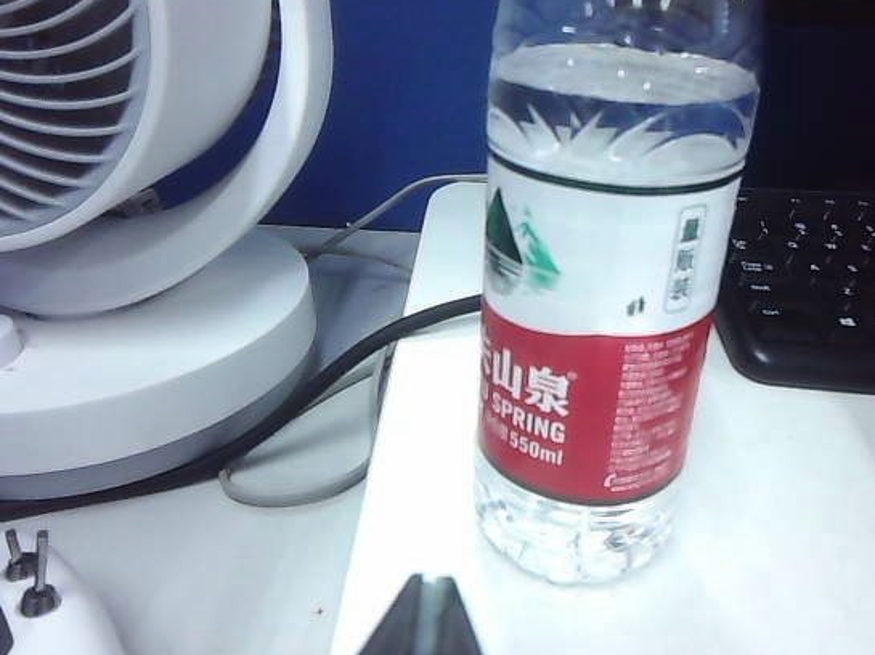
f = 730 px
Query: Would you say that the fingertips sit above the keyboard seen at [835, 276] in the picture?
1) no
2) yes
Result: 1
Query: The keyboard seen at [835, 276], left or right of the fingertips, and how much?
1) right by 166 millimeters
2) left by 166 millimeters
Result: 1
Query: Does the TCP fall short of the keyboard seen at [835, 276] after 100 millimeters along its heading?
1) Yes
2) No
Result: 1
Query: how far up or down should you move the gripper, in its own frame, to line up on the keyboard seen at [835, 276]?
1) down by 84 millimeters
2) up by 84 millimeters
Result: 1
